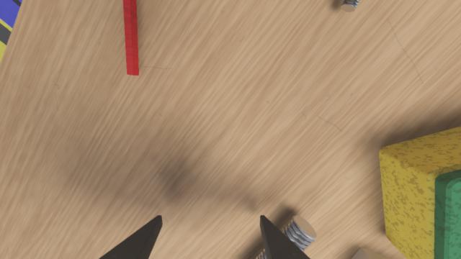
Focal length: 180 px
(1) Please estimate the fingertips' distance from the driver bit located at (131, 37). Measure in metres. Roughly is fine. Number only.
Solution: 0.11
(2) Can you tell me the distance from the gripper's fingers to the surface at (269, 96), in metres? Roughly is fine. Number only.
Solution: 0.08
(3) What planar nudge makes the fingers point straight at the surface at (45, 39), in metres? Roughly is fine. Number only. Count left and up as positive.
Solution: [0.08, 0.10]
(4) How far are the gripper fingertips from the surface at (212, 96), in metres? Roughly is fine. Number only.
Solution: 0.08
